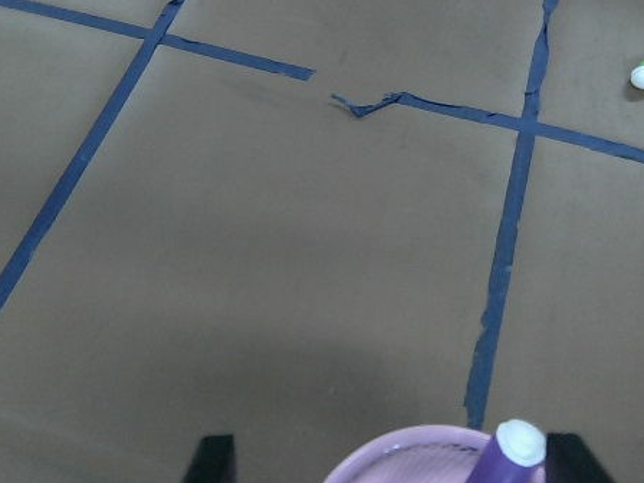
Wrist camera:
The range from the camera to the spot at column 404, row 419 is 0.341m.
The picture puts the spot at column 258, row 191 at a depth of 0.390m.
Along the camera's viewing axis, the spot at column 229, row 429 is 0.334m out.
